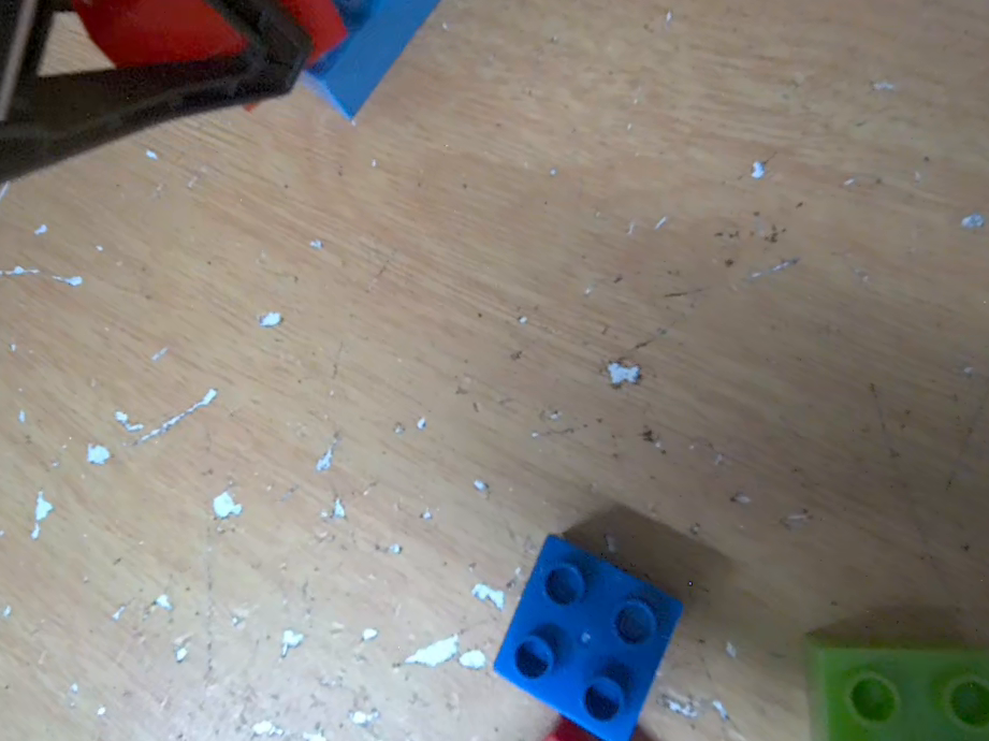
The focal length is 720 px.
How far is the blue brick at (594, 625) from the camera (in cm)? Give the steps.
Physical size ≈ 3.1 cm
Edge pixels: (554, 708), (622, 571)
Apparent size = √((622 - 554)² + (708 - 571)²) = 153 px
Distance = focal length · physical size / apparent size = 720 · 3.1 / 153 = 14.6 cm
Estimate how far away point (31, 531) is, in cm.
23.1
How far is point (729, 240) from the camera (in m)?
0.179
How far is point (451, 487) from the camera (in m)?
0.191
